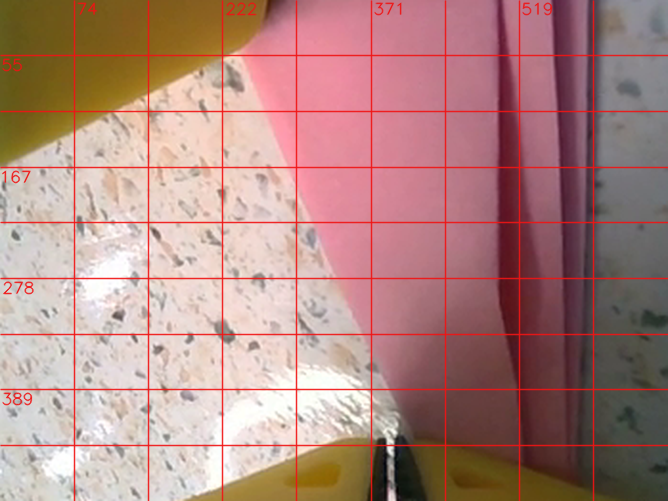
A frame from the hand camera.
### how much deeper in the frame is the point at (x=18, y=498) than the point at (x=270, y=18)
3.3 in

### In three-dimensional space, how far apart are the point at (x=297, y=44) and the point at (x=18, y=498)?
5.1 in

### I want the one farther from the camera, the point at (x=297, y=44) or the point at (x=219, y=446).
the point at (x=219, y=446)

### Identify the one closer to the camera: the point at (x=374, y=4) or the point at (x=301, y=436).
the point at (x=374, y=4)

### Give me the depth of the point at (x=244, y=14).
3.0 in

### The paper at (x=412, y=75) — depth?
2.9 in

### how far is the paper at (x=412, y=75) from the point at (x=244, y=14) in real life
0.7 in

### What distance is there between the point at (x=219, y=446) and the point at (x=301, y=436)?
0.7 in

